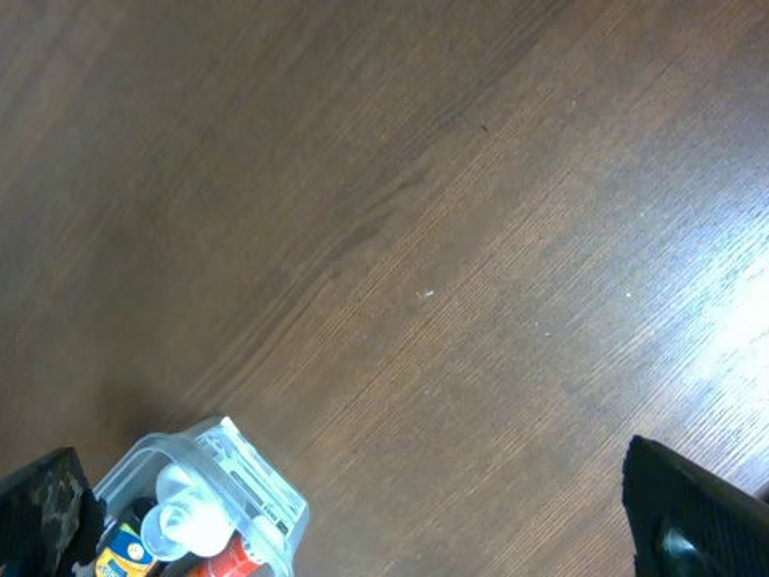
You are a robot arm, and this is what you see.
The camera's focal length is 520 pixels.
Camera frame vertical offset sign from the gripper axis for the white bottle at column 186, row 526:
Down.
remaining stroke from the jaw tips to the white bottle at column 186, row 526:
7.0 inches.
the white bottle at column 186, row 526 offset left or right of the gripper:
Left: 4.0 inches.
